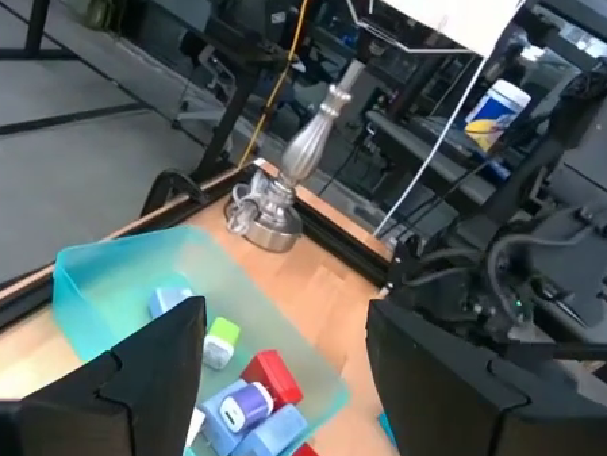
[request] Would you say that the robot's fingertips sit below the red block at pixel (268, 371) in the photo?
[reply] no
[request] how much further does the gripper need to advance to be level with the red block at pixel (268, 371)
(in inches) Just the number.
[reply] 10.0
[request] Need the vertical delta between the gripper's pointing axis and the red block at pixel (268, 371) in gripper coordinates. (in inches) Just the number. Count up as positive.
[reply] -8.1
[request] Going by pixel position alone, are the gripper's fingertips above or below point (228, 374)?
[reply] above
